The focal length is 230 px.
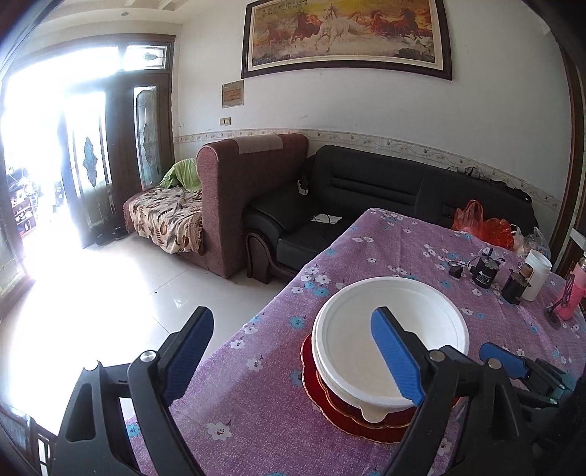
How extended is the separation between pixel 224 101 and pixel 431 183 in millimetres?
2227

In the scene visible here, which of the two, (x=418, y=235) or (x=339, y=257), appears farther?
(x=418, y=235)

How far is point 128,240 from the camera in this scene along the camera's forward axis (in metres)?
2.02

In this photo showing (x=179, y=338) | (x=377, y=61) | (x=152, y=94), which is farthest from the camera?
(x=152, y=94)

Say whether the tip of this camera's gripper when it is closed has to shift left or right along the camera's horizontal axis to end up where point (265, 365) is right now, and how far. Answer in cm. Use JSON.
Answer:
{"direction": "left", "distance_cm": 3.3}

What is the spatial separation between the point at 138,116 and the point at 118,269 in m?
1.99

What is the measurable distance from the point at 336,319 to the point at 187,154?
10.599 ft

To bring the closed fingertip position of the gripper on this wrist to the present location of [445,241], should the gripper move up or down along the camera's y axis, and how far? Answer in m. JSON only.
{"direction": "up", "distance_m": 0.052}

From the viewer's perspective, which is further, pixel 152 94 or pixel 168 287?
pixel 152 94

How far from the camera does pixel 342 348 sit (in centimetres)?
20.4

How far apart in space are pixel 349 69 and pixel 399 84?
427mm

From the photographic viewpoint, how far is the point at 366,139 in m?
1.59

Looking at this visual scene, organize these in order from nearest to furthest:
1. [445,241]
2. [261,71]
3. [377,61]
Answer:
[445,241] → [377,61] → [261,71]

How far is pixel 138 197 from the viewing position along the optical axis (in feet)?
6.51

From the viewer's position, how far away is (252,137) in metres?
1.32

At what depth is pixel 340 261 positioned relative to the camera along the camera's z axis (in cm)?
45.5

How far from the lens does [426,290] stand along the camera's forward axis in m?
0.22

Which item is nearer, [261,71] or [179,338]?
[179,338]

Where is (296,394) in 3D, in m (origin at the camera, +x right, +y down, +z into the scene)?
(0.004, 0.171, 0.222)

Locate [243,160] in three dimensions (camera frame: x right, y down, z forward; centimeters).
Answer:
(-28.9, -51.1, 123.6)

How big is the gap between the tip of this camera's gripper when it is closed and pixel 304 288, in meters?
0.26

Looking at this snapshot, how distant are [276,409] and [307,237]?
1163mm

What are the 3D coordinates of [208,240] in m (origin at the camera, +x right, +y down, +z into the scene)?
(-0.560, -0.047, 1.437)

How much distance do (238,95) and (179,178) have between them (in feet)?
3.68

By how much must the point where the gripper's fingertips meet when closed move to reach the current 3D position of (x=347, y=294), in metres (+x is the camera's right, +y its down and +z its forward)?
(0.060, 0.017, 0.105)

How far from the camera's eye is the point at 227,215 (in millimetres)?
1332

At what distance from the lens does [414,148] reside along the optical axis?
1.43m
